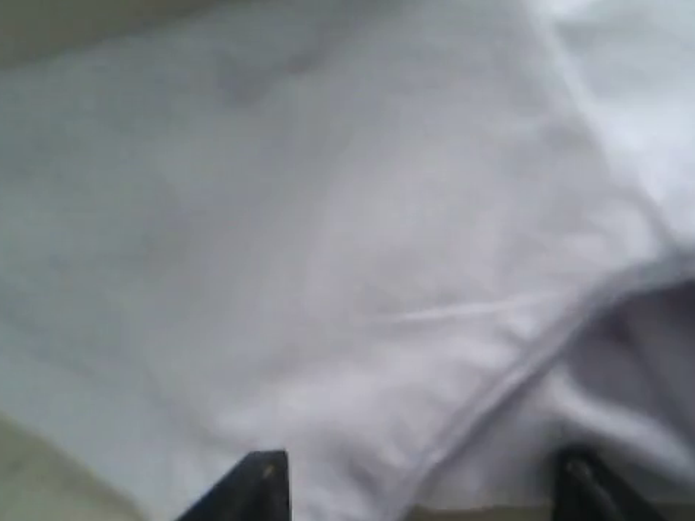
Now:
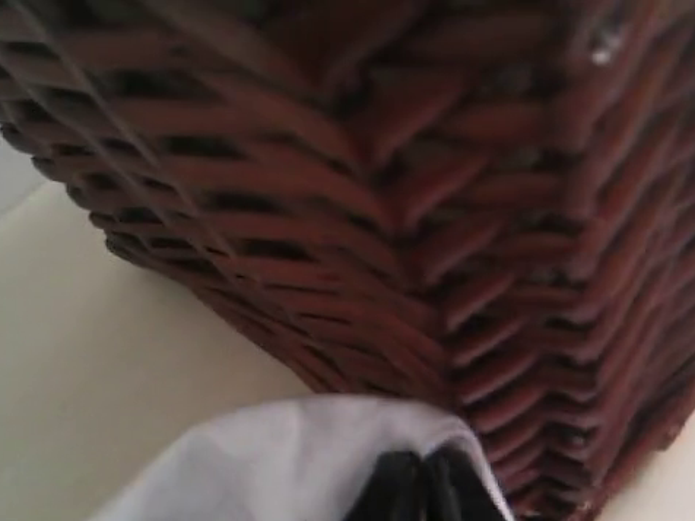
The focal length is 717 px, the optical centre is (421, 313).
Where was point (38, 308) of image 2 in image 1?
out of view
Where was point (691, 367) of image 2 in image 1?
out of view
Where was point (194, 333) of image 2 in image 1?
out of view
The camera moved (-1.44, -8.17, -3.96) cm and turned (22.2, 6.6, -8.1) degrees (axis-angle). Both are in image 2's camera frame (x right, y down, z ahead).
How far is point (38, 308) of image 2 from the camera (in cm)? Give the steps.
Match in image 1: out of view, so can't triangulate
Depth by eye ≈ 29.0 cm
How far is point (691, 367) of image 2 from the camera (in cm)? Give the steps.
Match in image 1: out of view, so can't triangulate
Depth by eye ≈ 18.6 cm
